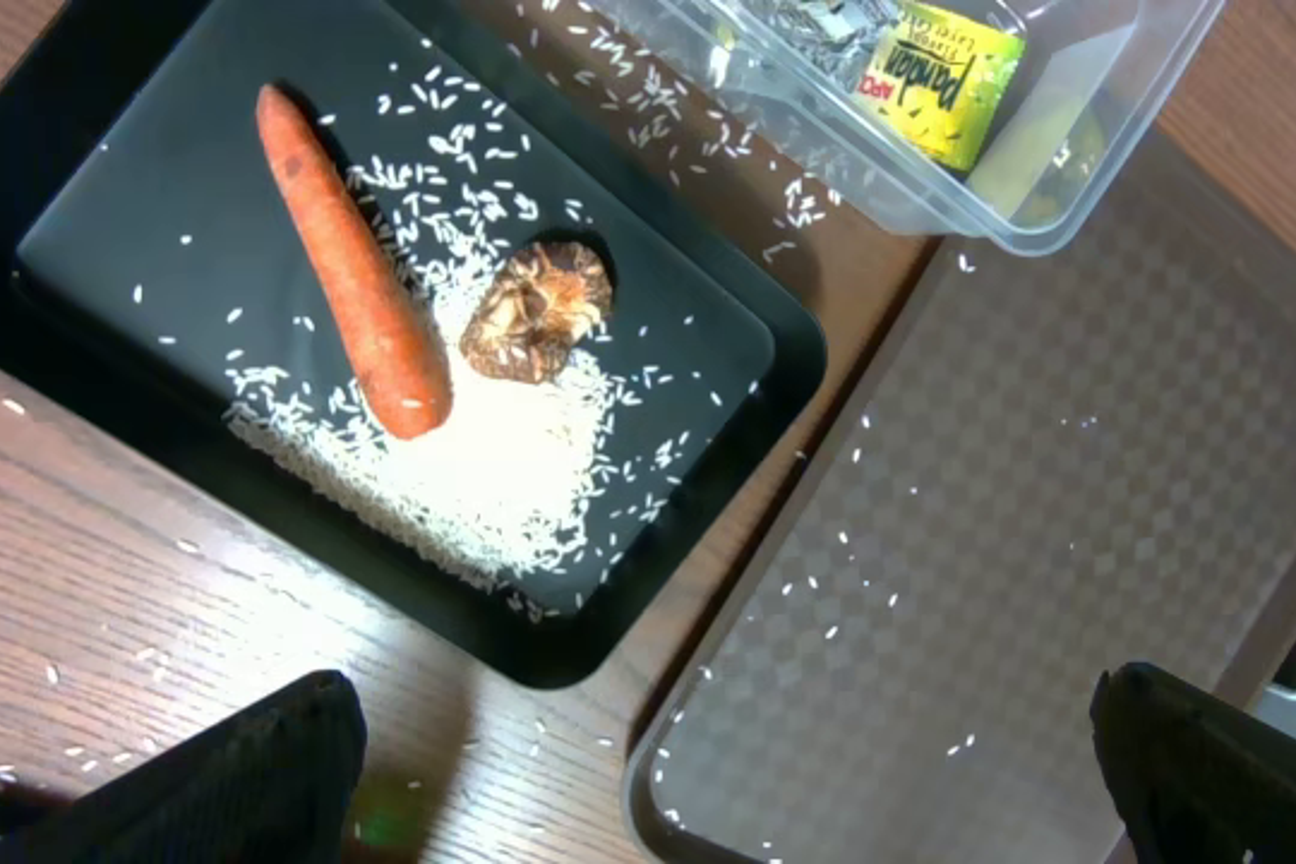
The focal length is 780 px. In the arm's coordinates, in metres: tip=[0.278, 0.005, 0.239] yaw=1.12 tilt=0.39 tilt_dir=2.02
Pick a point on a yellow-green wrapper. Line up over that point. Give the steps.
Yellow-green wrapper: at (946, 61)
Where the gripper would land: (584, 425)
Error right in the picture ≈ 0.150 m
Error up in the picture ≈ 0.153 m
Picture right, in the arm's axes = (cos(yaw), sin(yaw)) = (cos(1.12), sin(1.12)) = (0.436, 0.900)
Picture up, in the arm's axes = (-sin(yaw), cos(yaw)) = (-0.900, 0.436)
Move = error right * picture right + error up * picture up = 0.150 * (0.436, 0.900) + 0.153 * (-0.900, 0.436) = (-0.072, 0.202) m
Target = tip + move = (0.278, 0.005) + (-0.072, 0.202) = (0.206, 0.207) m
Distance to move = sqrt((-0.072)^2 + 0.202^2) = 0.214 m
Lined up to begin with (within 0.02 m)? 0.214 >= 0.02, so no
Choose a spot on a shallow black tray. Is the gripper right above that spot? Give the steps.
Shallow black tray: at (82, 207)
Where the gripper would land: (584, 425)
Error right in the picture ≈ -0.177 m
Error up in the picture ≈ 0.084 m
Picture right, in the arm's axes = (cos(yaw), sin(yaw)) = (cos(1.12), sin(1.12)) = (0.436, 0.900)
Picture up, in the arm's axes = (-sin(yaw), cos(yaw)) = (-0.900, 0.436)
Move = error right * picture right + error up * picture up = -0.177 * (0.436, 0.900) + 0.084 * (-0.900, 0.436) = (-0.153, -0.123) m
Target = tip + move = (0.278, 0.005) + (-0.153, -0.123) = (0.125, -0.118) m
Distance to move = sqrt((-0.153)^2 + (-0.123)^2) = 0.196 m
Lined up (within 0.02 m)? 0.196 >= 0.02, so no
